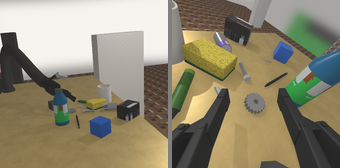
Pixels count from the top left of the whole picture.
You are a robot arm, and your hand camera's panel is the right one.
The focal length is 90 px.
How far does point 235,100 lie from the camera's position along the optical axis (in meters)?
0.169

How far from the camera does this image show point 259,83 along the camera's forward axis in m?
0.226

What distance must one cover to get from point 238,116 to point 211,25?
2.388 m

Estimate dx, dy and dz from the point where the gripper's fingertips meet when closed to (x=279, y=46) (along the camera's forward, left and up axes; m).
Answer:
(0.200, -0.089, 0.154)

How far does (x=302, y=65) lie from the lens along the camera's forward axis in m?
0.423

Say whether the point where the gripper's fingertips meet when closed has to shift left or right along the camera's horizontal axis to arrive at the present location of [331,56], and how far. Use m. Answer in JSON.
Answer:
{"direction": "right", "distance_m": 0.131}

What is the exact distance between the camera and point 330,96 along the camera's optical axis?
33.0cm

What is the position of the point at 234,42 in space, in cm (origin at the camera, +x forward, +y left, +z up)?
(31.2, 7.5, 14.6)

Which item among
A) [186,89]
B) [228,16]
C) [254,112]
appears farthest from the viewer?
[228,16]

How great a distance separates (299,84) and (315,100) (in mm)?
134

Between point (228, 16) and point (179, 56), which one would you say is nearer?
point (179, 56)

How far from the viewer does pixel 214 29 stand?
73.92 inches

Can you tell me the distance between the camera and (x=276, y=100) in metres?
0.211

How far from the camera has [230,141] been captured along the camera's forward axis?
0.412 feet

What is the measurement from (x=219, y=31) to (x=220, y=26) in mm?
279

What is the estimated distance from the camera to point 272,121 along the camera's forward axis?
0.171 meters

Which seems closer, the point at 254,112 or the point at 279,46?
the point at 254,112

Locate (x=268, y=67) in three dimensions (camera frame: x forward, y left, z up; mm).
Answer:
(291, -42, 53)

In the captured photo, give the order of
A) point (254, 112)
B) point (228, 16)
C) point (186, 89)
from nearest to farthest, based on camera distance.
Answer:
point (186, 89)
point (254, 112)
point (228, 16)

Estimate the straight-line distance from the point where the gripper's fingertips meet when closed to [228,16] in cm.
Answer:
29.0

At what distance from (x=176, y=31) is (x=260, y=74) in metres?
0.188

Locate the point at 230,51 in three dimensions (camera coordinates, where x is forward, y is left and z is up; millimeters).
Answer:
(244, 71, 91)

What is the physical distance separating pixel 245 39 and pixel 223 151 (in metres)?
0.310

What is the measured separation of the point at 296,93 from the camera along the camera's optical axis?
19.5 cm

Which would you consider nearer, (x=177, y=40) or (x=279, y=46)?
(x=177, y=40)

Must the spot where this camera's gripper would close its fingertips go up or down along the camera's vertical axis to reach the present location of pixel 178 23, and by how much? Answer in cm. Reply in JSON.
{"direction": "up", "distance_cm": 11.3}

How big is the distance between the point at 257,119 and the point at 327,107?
0.249m
